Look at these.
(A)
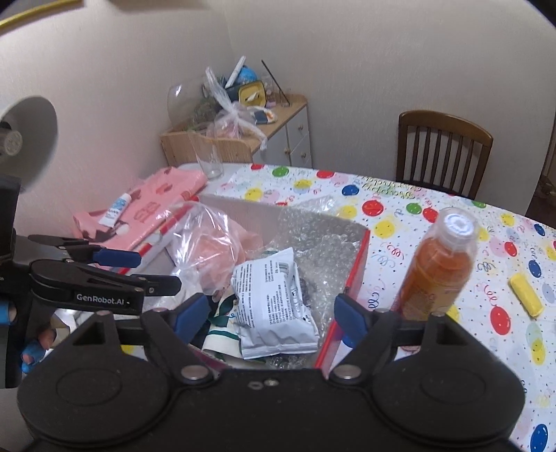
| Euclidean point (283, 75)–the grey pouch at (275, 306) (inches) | 46 |
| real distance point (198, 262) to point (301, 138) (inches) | 37 |
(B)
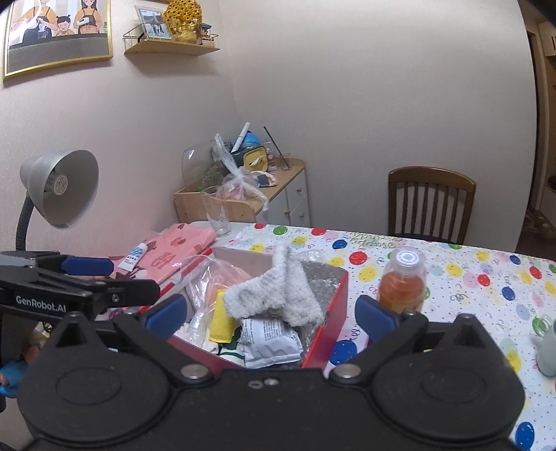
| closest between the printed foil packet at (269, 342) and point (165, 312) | point (165, 312) |
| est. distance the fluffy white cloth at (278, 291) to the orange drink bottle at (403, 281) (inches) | 6 |
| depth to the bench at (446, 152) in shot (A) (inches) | 38 |
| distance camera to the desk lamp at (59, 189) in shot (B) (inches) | 12 |
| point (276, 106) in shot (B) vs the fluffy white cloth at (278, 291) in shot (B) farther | point (276, 106) in shot (B) |
